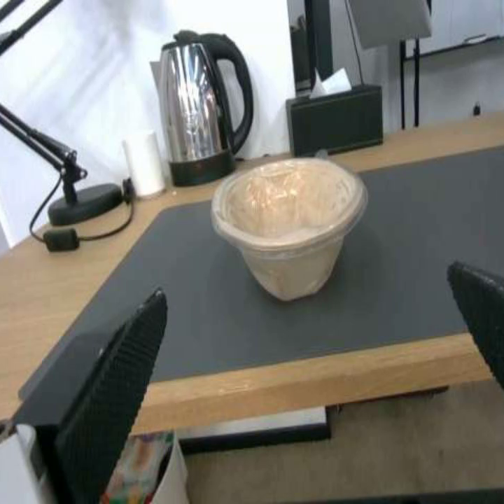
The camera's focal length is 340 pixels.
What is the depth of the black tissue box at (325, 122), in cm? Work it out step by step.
Real size ≈ 20.3 cm
Edges: (288, 130), (381, 112)
Size in pixels = √((381 − 288)² + (130 − 112)²) = 95 px
Depth = focal length × real size / size in pixels = 340 × 20.3 / 95 = 72.7 cm
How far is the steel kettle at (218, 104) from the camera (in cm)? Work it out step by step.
Real size ≈ 19.9 cm
Edges: (160, 111), (252, 100)
Size in pixels = √((252 − 160)² + (111 − 100)²) = 93 px
Depth = focal length × real size / size in pixels = 340 × 19.9 / 93 = 72.8 cm
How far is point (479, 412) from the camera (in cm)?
119.3
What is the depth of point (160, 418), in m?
0.228
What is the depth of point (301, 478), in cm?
109.9
